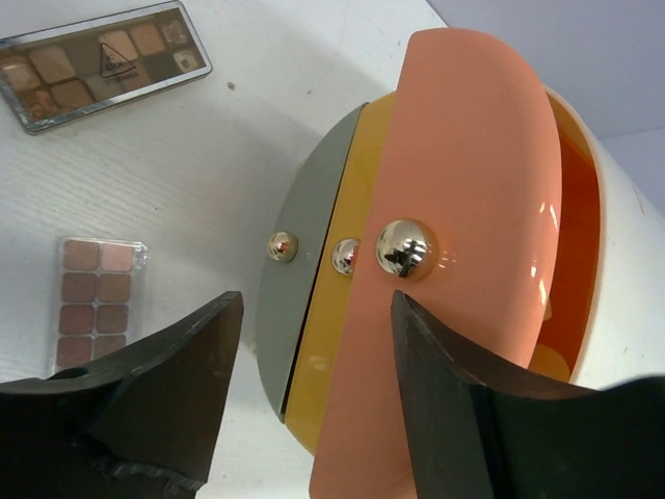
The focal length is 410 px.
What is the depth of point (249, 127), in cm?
33.1
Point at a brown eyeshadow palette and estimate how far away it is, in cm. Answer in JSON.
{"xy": [65, 73], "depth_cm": 25.2}
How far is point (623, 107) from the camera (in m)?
0.496
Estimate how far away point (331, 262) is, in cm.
22.8
